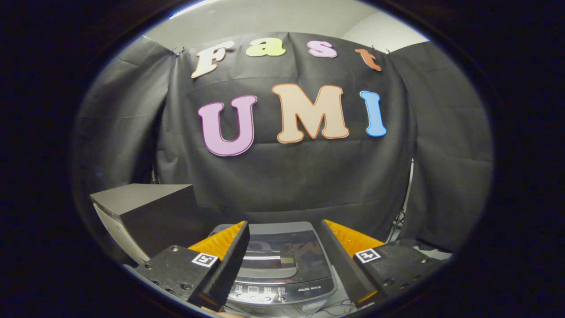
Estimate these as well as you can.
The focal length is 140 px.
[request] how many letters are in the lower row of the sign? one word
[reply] Three
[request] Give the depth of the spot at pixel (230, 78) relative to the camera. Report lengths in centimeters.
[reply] From the lens, the spot at pixel (230, 78) is about 58.1 centimeters away.
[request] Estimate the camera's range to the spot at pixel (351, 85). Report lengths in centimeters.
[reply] In this image, the depth of the spot at pixel (351, 85) is roughly 60.2 centimeters.
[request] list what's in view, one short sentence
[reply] There are coloured letters on a dark backdrop, a dark box, an appliance with a control panel, and the gripper's orange and black jaws.
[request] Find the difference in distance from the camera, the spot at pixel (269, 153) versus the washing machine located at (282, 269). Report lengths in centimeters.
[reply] Measured from the camera, the spot at pixel (269, 153) sits behind the washing machine located at (282, 269) by 36.1 centimeters.
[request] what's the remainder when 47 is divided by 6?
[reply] The remainder is 5, since 6 times 7 is 42.
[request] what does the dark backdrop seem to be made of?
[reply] Black fabric
